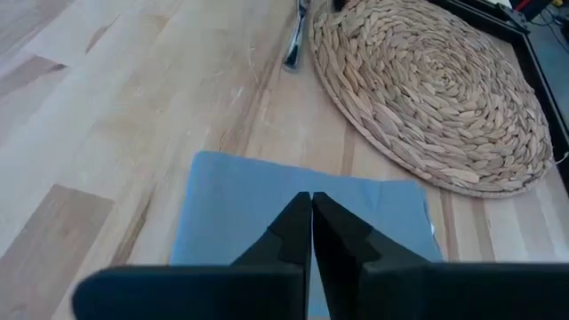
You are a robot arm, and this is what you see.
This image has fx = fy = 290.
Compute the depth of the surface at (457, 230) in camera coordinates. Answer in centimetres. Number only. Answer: 27.7
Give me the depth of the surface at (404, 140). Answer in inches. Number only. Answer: 11.9
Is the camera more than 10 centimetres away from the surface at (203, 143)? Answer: yes
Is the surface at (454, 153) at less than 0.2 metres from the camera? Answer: no
